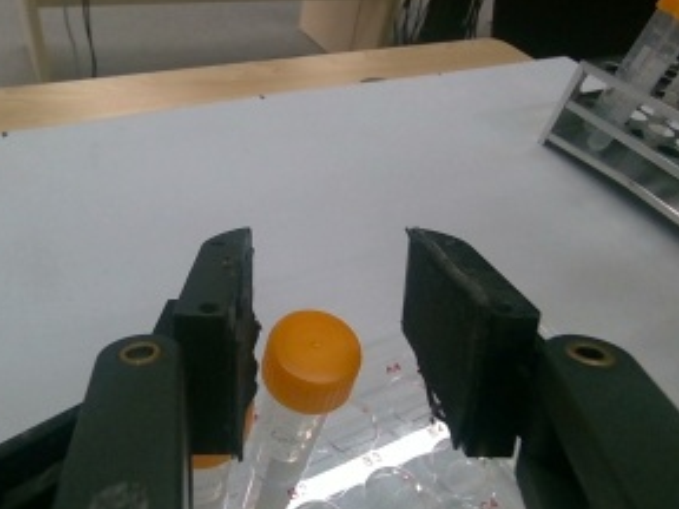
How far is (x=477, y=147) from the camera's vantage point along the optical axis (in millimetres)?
440

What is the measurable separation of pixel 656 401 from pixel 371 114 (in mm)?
405

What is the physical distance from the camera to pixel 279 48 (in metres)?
2.159

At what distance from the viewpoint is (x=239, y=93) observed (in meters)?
0.471

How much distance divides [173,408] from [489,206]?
35.0 centimetres

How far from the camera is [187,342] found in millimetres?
76

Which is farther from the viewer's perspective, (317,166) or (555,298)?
(317,166)

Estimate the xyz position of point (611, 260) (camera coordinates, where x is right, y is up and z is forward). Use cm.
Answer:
(18.0, -0.4, 36.5)

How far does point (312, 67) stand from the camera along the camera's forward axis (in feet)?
1.772

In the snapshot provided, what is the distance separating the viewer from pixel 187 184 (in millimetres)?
330

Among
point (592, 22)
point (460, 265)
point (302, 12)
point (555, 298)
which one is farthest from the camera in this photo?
point (302, 12)

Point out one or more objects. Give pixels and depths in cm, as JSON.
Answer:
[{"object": "orange-capped tube", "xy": [298, 430], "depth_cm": 11.8}]

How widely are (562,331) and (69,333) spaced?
266mm

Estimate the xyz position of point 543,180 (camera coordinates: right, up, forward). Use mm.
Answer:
(158, 58, 423)

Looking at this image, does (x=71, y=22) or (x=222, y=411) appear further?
(x=71, y=22)

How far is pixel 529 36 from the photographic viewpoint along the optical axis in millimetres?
1410

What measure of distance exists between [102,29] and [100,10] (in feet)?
0.684

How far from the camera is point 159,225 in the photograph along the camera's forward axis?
0.297 m
